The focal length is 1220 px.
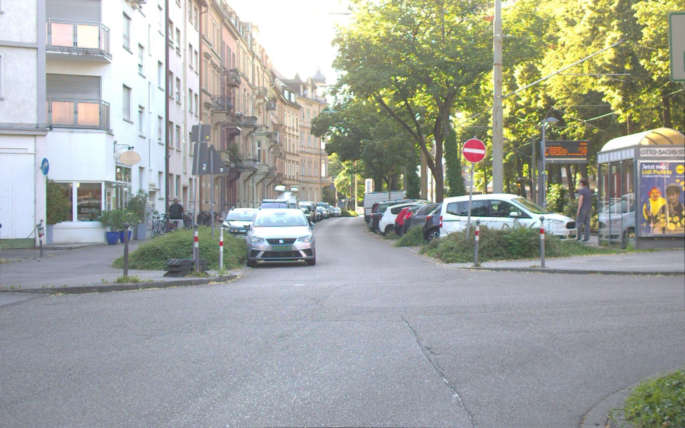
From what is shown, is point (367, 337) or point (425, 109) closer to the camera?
point (367, 337)

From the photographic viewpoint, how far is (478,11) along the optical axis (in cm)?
5220

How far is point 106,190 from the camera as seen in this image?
53019 mm

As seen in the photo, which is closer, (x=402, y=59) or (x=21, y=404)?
(x=21, y=404)

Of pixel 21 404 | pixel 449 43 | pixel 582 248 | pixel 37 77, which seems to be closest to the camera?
pixel 21 404

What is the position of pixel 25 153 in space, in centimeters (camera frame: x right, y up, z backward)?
(-1071, 189, -4159)

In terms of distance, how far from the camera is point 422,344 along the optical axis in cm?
1205

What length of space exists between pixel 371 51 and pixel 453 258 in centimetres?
2364

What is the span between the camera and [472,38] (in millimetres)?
51130

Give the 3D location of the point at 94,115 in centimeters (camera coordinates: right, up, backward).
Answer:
(-945, 360, -4703)

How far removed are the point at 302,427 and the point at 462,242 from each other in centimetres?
2262

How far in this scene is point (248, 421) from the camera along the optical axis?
8.15 m

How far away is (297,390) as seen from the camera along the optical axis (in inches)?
372

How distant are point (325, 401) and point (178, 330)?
17.0 feet

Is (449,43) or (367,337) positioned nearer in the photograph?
(367,337)

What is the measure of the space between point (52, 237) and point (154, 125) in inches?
594

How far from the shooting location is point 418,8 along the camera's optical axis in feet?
167

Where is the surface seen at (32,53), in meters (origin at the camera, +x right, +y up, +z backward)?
(-10.50, 5.30, -41.77)

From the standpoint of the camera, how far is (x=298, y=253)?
3029 centimetres

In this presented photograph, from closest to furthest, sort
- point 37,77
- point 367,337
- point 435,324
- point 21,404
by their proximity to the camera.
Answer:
point 21,404, point 367,337, point 435,324, point 37,77

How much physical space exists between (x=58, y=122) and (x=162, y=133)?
17323 mm

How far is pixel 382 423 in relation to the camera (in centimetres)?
809

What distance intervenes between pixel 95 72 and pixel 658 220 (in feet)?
82.1
